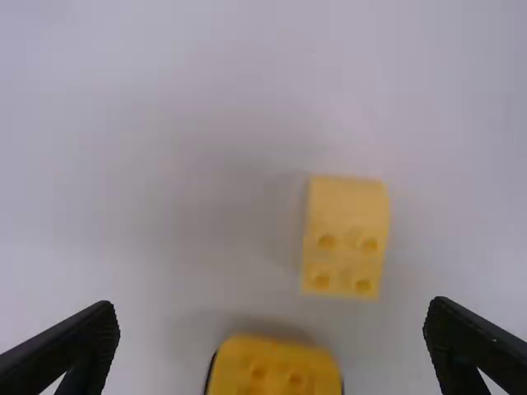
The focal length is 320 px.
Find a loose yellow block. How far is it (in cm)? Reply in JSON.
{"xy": [345, 234], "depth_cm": 13.5}
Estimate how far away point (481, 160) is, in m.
0.150
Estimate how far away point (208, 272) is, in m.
0.166
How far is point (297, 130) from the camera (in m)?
0.153
